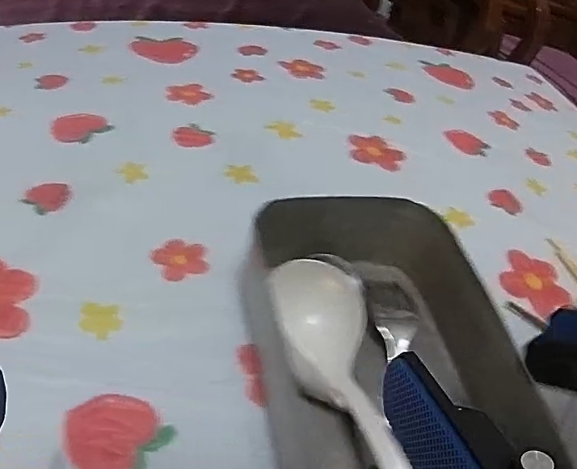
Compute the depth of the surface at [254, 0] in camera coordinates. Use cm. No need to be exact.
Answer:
Looking through the camera, the surface at [254, 0] is about 108 cm away.
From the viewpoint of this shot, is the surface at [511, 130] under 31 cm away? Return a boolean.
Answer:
False
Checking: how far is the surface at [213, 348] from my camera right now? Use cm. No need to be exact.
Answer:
The surface at [213, 348] sits 26 cm from the camera.
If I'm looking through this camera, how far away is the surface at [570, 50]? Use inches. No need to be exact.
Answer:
The surface at [570, 50] is at a depth of 57 in.
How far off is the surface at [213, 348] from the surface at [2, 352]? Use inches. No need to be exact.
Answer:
Between the surface at [2, 352] and the surface at [213, 348], the distance is 5 in.
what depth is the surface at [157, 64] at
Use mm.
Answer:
From where the picture was taken, the surface at [157, 64] is about 504 mm away.
